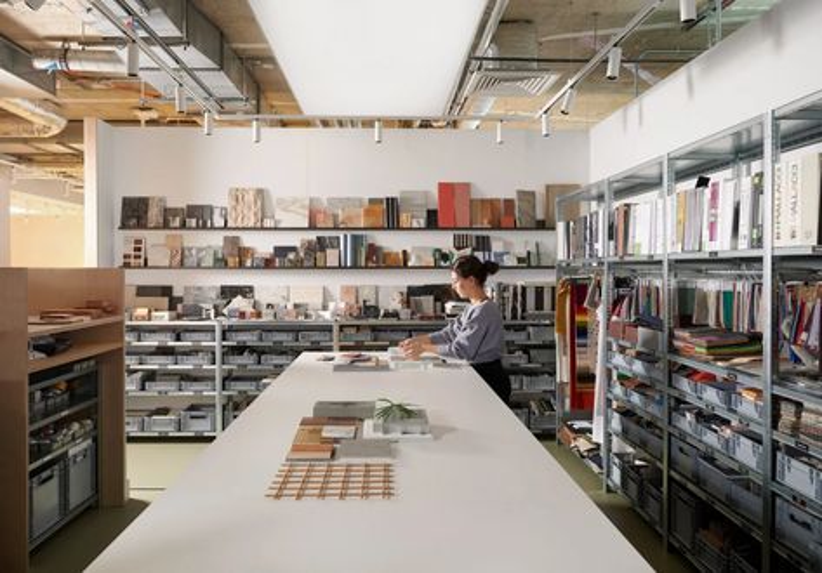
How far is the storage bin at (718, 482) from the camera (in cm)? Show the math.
Edges: (698, 457), (730, 500)
True size ≈ 25.4 cm
Size in the image = √((730 - 698)² + (500 - 457)²) = 54 px
Focal length ≈ 700 px
Depth = focal length × true size / size in the image = 700 × 25.4 / 54 = 329.3 cm
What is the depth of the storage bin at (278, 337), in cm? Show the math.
Edges: (261, 336), (296, 336)
True size ≈ 33.6 cm
Size in the image = 296 - 261 = 35 px
Depth = focal length × true size / size in the image = 700 × 33.6 / 35 = 672.0 cm
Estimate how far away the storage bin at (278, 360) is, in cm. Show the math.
Edges: (259, 358), (293, 359)
True size ≈ 31.6 cm
Size in the image = √((293 - 259)² + (359 - 358)²) = 34 px
Depth = focal length × true size / size in the image = 700 × 31.6 / 34 = 650.6 cm
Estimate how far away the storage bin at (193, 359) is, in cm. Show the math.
Edges: (176, 358), (213, 358)
True size ≈ 34.1 cm
Size in the image = 213 - 176 = 37 px
Depth = focal length × true size / size in the image = 700 × 34.1 / 37 = 645.1 cm
